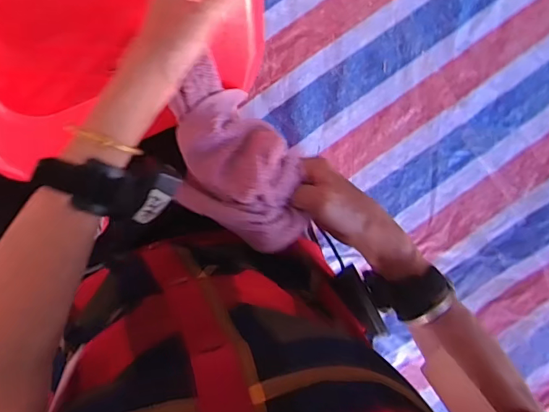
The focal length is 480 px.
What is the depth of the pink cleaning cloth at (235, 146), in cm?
42.0
